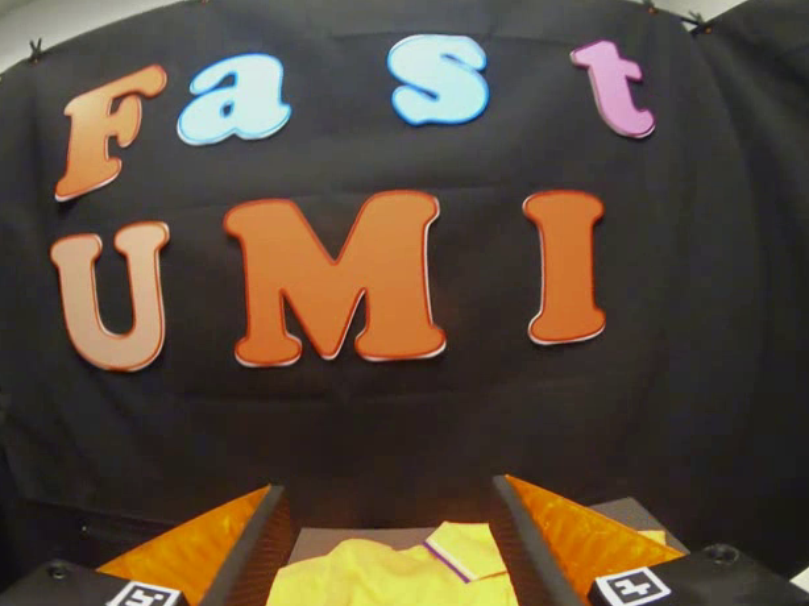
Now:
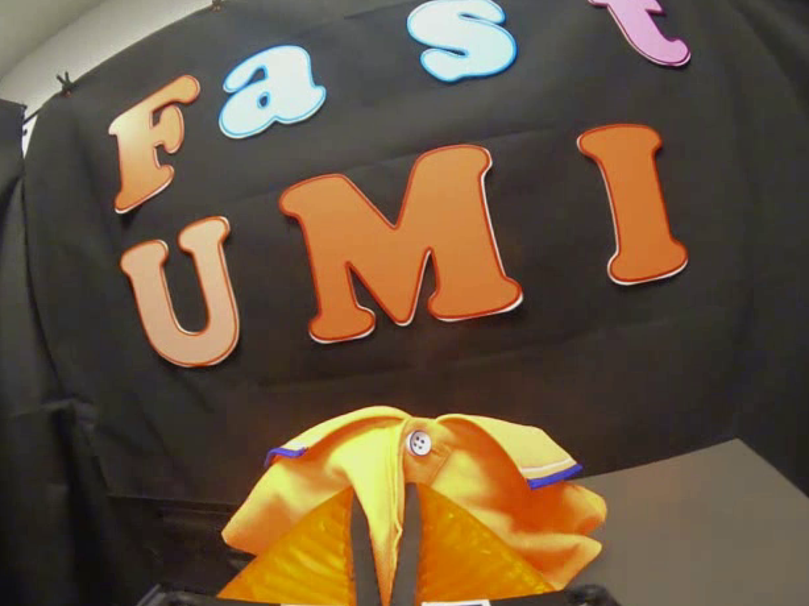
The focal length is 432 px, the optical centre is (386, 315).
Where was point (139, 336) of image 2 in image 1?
[59, 330]
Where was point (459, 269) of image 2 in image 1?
[389, 311]
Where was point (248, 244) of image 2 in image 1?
[185, 255]
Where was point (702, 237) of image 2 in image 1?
[623, 307]
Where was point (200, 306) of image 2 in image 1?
[128, 310]
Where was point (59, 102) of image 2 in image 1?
[24, 69]
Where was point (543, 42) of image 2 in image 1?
[516, 97]
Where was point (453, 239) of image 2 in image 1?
[389, 282]
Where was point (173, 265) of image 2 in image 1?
[105, 263]
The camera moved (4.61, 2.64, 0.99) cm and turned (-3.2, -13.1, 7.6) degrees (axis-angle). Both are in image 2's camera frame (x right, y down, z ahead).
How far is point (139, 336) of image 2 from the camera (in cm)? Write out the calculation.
Match in image 1: (59, 330)
Lens distortion: too large to triangulate
Estimated depth ≈ 91.1 cm
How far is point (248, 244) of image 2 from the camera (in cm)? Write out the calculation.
Match in image 1: (185, 255)
Lens distortion: too large to triangulate
Estimated depth ≈ 80.0 cm
